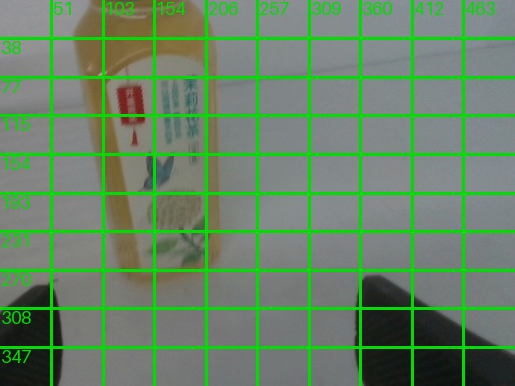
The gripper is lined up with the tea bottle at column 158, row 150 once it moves 19 mm to the left and 9 mm up.
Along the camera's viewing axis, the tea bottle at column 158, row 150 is 215 mm out.
